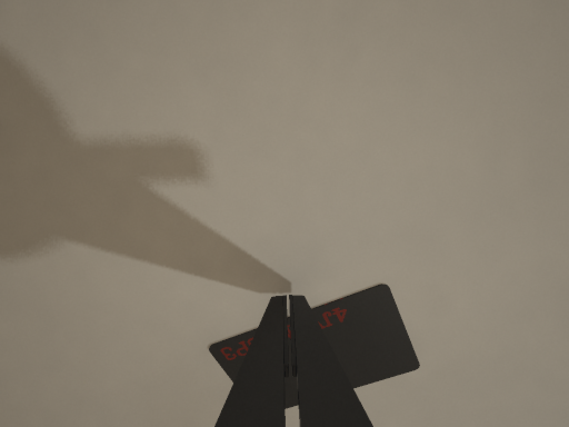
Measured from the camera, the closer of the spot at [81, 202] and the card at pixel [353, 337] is the spot at [81, 202].
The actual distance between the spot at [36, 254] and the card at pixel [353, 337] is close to 13.6 cm.
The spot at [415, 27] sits 8.5 cm from the camera.
